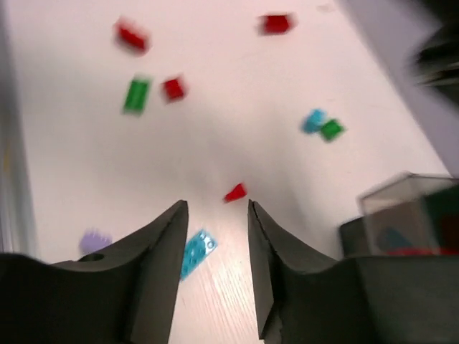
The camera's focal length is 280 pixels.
real length of the red lego at column 276, row 24 (inches): 2.5
depth at the red lego at column 276, row 24 (inches): 22.4
